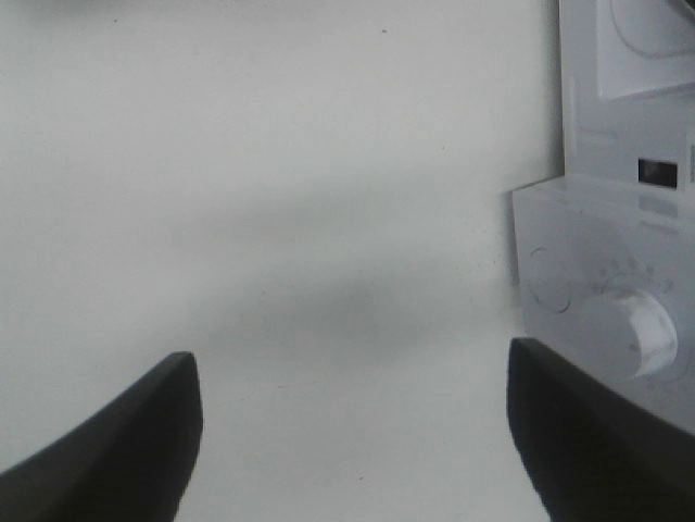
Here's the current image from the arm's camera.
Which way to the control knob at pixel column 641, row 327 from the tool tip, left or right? Right
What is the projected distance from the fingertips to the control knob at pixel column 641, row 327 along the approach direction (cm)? Approximately 8.7 centimetres
